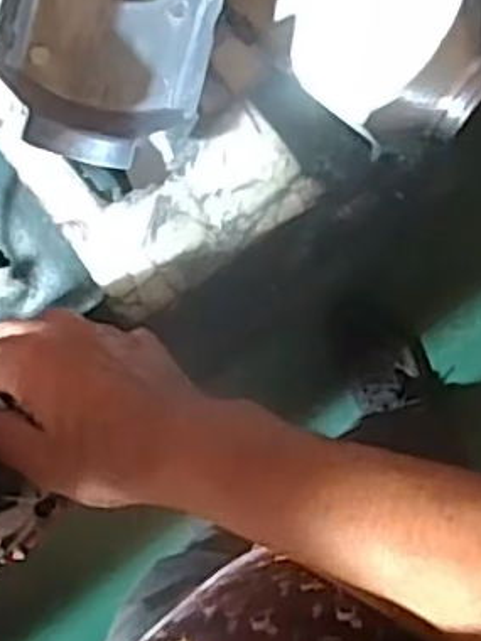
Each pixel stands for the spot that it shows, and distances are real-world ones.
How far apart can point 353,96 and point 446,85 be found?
59 mm

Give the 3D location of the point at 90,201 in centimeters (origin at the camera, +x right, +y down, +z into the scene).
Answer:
(-9.5, -7.6, 60.0)

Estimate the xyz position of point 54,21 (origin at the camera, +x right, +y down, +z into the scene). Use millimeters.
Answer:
(-112, -181, 562)

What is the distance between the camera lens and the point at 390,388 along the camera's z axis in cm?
126.9

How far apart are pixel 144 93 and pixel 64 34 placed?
0.059 meters

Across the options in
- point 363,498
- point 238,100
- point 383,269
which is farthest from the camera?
point 383,269

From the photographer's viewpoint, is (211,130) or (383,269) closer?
(211,130)

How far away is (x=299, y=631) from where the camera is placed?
47.2cm

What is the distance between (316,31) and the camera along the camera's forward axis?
0.583 meters

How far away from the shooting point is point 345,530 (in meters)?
0.398

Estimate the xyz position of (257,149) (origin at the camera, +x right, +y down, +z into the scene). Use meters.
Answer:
(0.011, -0.108, 0.587)

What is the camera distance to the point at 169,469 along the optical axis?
428 mm

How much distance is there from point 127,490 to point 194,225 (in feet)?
0.689

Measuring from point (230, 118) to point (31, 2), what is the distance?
13.9 centimetres

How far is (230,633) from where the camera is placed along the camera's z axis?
47.9 cm

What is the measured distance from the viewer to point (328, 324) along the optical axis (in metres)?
1.302

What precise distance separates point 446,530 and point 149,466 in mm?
134

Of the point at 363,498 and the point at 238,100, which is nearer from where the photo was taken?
the point at 363,498

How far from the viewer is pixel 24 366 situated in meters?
0.455

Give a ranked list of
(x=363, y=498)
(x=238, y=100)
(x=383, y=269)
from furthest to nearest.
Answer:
(x=383, y=269)
(x=238, y=100)
(x=363, y=498)

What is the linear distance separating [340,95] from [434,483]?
0.296 m

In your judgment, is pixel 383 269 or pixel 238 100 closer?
pixel 238 100

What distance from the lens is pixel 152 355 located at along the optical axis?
0.487m
